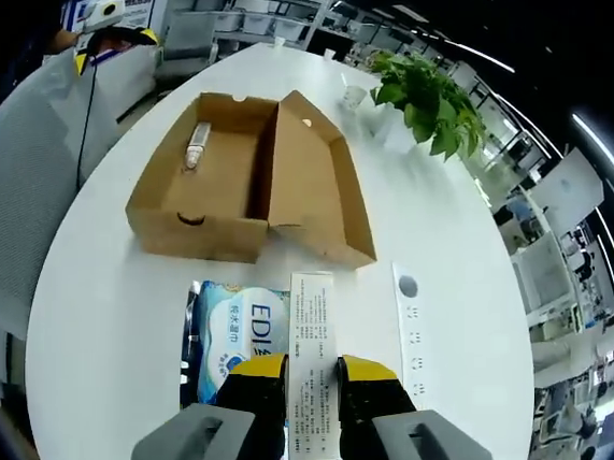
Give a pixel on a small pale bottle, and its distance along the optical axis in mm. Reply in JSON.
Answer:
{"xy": [191, 146], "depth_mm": 325}

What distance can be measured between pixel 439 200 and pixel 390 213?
0.237 meters

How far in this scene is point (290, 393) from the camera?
9.0 cm

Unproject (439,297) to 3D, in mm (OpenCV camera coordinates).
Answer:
(244, 120, 355)

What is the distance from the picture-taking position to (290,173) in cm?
28.8

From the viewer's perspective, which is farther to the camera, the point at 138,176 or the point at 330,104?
the point at 330,104

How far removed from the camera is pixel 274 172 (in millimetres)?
256

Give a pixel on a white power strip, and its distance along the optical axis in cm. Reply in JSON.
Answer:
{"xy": [412, 324], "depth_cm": 30.5}

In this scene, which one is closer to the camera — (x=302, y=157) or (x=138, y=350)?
(x=138, y=350)

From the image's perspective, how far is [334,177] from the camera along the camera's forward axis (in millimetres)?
412

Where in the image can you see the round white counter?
(109, 297)

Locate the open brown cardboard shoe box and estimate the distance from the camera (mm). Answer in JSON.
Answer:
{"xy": [240, 184], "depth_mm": 345}

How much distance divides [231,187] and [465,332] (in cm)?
49.8

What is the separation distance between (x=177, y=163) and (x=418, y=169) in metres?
0.624

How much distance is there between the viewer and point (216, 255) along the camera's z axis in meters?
0.254

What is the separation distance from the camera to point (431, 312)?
0.331 meters

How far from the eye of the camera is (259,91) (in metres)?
0.577

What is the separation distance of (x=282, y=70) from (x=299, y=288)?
3.130 ft

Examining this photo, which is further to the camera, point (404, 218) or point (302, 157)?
point (404, 218)

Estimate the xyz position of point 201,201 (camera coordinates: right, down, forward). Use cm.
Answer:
(-15.3, -4.4, 30.4)

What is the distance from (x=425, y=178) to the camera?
0.590m
